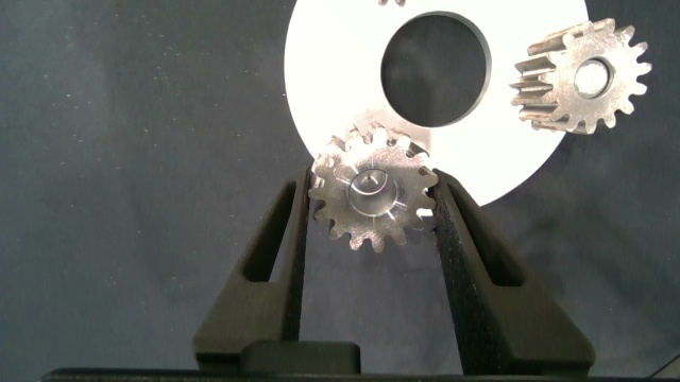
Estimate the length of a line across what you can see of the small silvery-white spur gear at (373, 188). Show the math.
Physical size ≈ 3.6 cm
Opposite edges: (315, 161), (416, 209)
Size in pixels = √((416 − 315)² + (209 − 161)²) = 112 px
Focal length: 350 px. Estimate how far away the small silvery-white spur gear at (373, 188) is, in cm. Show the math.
Distance from the camera = focal length × physical size ÷ size in pixels = 350 × 3.6 ÷ 112 = 11.2 cm
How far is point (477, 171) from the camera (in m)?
0.169
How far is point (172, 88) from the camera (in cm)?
16.6
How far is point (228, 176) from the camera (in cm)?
17.7
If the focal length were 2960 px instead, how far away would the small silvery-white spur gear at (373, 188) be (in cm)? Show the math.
Distance from the camera = focal length × physical size ÷ size in pixels = 2960 × 3.6 ÷ 112 = 95.1 cm
